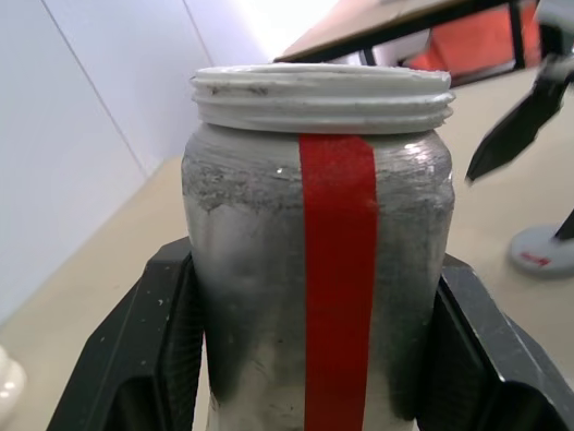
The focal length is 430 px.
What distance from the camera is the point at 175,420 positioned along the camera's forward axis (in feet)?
0.21

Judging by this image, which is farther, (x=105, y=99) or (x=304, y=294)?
(x=105, y=99)

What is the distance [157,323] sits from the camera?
0.207 ft

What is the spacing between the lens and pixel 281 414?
2.79 inches

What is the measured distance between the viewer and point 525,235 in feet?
0.98

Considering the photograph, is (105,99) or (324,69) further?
(105,99)

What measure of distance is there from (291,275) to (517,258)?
0.28m

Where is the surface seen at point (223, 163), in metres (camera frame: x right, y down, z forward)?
(-0.009, -0.008, 0.062)

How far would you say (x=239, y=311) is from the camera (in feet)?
0.22

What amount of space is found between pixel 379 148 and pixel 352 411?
1.68 inches

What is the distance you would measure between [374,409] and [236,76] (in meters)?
0.06

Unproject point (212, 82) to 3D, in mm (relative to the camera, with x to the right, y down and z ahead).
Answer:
(-11, -19, 63)

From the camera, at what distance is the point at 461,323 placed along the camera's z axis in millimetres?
66

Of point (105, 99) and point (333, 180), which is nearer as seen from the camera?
point (333, 180)

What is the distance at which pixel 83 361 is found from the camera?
5.9 cm

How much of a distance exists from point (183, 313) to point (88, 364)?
0.051 ft

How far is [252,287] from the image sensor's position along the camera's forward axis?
6.4 centimetres

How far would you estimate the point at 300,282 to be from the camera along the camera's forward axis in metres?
0.06

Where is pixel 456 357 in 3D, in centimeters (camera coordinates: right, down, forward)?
(2.6, 2.1, 6.5)

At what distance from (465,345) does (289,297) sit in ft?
0.09

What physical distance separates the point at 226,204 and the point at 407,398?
0.155 feet
